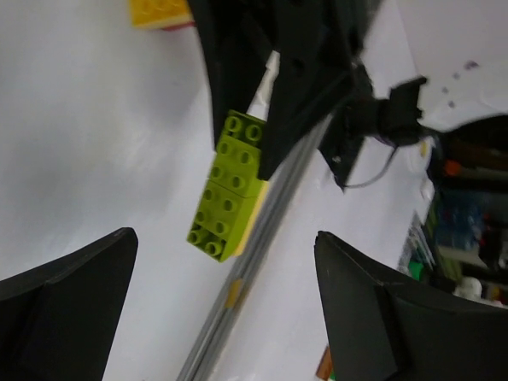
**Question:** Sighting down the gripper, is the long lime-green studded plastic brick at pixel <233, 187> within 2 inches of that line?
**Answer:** Yes.

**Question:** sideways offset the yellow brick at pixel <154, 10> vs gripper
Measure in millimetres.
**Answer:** left by 65

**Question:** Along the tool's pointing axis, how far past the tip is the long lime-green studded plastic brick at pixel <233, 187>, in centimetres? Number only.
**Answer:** 5.9

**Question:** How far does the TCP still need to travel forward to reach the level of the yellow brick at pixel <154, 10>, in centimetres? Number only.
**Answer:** 22.5

